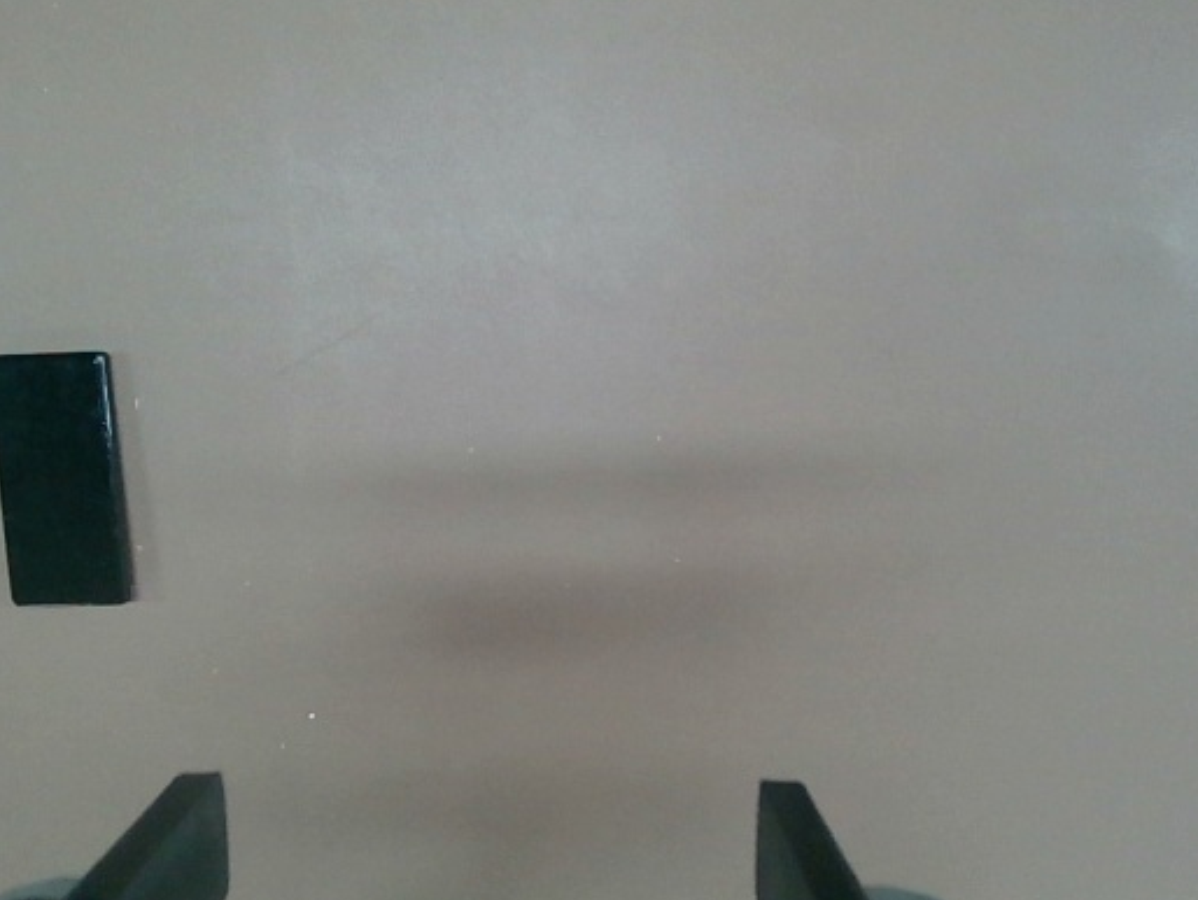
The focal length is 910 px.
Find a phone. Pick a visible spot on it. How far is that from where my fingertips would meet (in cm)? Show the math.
Where the fingertips would meet: pixel (501, 800), depth ~ 16.4 cm
Phone: pixel (61, 481), depth ~ 55.5 cm
Ahead = object depth - fingertip depth = 55.5 - 16.4 = 39.1 cm
Right of the fingertips ~ -29.8 cm
Down from the fingertips ~ -5.4 cm
Distance = sqrt(ahead**2 + right**2 + down**2) = sqrt(39.1**2 + (-29.8)**2 + (-5.4)**2) = 49.5 cm
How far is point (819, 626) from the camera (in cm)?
59.1
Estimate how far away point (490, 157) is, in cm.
53.7
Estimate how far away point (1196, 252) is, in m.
0.560
